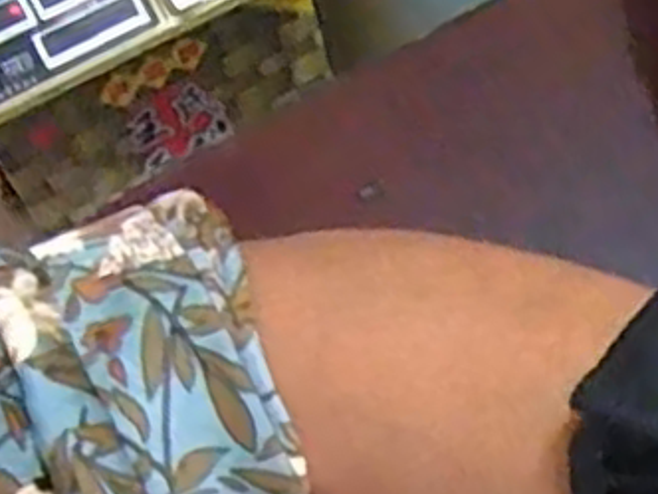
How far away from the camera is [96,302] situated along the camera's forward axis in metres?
0.249

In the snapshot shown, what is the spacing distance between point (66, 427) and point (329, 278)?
0.207 ft

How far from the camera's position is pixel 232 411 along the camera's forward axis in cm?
24.3

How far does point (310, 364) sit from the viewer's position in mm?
250

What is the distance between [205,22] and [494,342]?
28.64 inches

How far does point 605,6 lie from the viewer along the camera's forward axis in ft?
1.328

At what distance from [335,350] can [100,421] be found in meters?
0.049

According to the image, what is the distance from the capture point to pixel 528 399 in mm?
222

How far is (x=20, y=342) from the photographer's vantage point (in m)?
0.236

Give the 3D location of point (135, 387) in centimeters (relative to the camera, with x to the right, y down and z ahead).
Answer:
(-3.9, 2.8, 23.9)

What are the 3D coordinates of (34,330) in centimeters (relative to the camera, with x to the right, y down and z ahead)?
(-5.9, 1.7, 23.8)

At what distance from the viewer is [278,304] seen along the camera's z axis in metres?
0.258

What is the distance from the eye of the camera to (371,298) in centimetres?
24.5

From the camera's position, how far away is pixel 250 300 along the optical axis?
257mm

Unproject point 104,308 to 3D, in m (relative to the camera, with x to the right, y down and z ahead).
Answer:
(-0.047, 0.013, 0.247)

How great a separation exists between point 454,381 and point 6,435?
0.087m

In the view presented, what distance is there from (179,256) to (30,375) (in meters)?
0.040
